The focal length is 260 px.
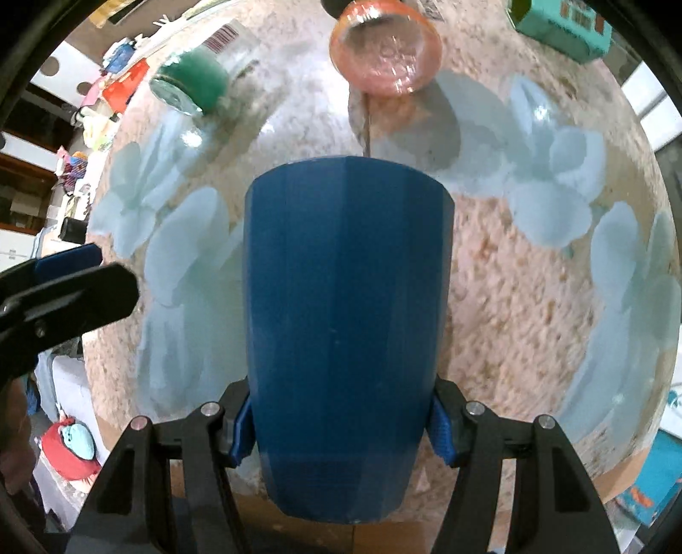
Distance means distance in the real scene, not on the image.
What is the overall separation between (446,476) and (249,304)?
16.8 centimetres

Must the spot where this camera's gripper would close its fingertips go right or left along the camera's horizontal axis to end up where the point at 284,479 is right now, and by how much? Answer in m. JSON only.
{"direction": "left", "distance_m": 0.022}

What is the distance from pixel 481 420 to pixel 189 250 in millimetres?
206

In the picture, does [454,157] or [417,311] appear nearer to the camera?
[417,311]

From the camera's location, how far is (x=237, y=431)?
71mm

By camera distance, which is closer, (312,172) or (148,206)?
(312,172)

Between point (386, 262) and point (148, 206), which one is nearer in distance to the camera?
point (386, 262)

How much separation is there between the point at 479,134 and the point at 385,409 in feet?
0.583

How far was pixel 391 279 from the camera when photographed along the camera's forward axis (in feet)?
0.220

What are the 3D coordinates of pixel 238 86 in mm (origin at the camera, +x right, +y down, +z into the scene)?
(-99, -192, 176)

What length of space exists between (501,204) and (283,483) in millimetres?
185

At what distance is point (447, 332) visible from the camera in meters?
0.141

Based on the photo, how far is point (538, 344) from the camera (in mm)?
129

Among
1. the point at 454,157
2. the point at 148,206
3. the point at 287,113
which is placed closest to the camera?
the point at 454,157

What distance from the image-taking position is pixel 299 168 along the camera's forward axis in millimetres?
63

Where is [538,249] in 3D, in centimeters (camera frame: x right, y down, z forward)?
(12.5, -2.6, 13.1)

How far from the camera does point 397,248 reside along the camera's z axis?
6.7 cm

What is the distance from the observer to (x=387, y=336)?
0.226 ft

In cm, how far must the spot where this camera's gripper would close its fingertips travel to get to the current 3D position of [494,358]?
9.0

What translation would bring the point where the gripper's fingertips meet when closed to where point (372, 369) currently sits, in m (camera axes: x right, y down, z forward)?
(0.007, -0.015, -0.060)

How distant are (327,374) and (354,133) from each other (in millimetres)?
155

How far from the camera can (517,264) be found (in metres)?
0.134

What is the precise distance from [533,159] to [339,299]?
17.9 cm

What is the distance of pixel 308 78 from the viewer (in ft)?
0.534

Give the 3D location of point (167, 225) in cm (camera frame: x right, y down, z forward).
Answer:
(-14.8, -5.4, 18.0)

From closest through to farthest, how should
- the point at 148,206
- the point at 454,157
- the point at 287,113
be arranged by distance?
the point at 454,157
the point at 287,113
the point at 148,206

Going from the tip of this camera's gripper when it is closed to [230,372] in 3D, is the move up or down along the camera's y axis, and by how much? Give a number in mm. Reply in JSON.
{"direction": "down", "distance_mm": 21}
